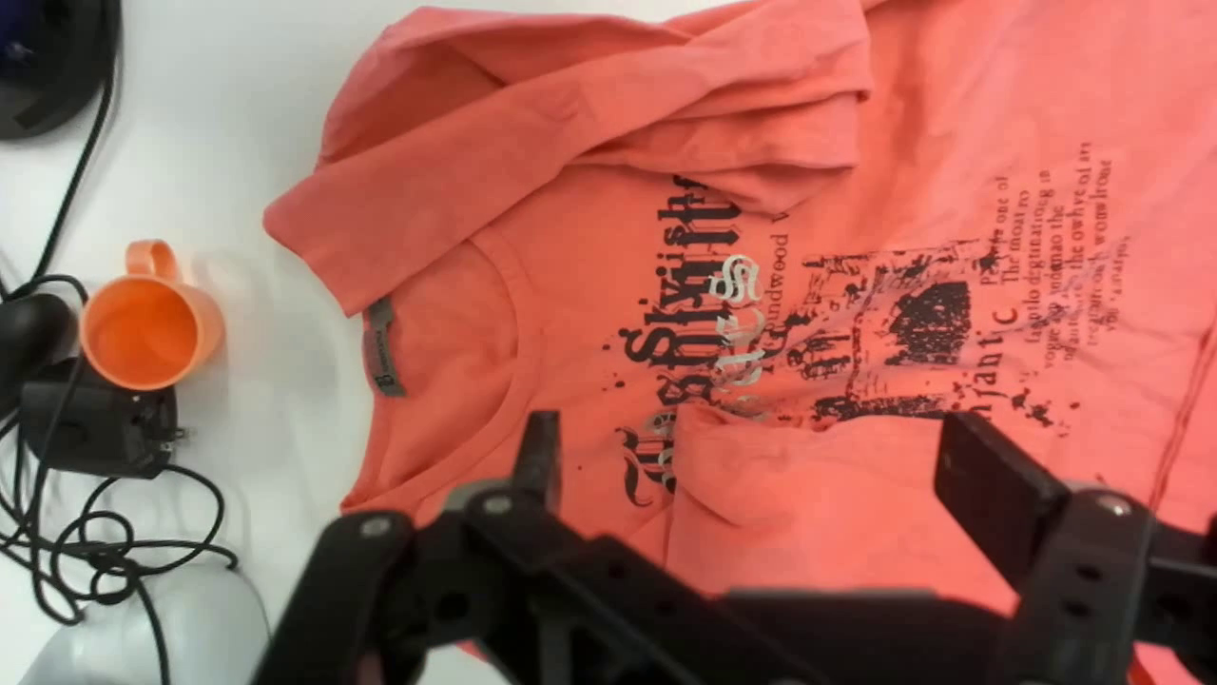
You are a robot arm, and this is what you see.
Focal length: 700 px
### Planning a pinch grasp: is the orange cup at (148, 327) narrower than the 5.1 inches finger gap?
yep

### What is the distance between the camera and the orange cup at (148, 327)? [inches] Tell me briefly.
It's about 15.3 inches away.

